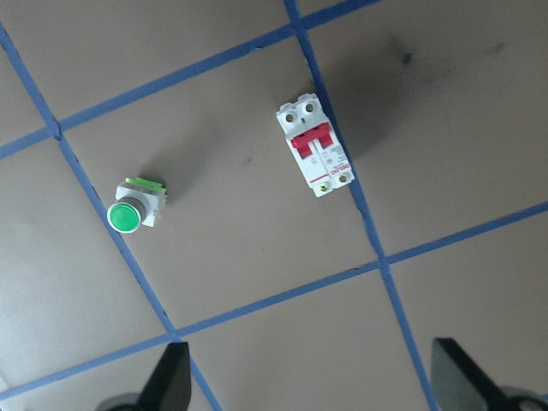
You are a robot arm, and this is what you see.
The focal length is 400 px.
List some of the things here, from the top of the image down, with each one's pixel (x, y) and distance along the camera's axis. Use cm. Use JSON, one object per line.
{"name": "white circuit breaker", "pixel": [312, 139], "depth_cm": 29.9}
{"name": "green push button", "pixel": [123, 217], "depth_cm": 32.6}

